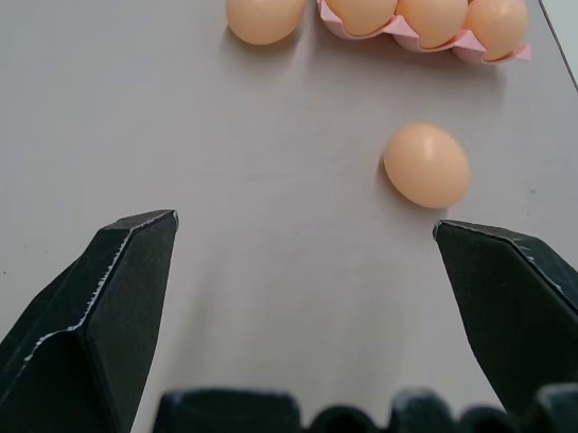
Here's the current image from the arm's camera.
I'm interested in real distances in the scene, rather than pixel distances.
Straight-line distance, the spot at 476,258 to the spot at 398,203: 14 centimetres.
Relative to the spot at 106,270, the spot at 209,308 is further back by 12 centimetres.
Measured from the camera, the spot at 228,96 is 22 centimetres away.
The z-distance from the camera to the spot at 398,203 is 22 centimetres.
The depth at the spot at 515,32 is 24 centimetres.
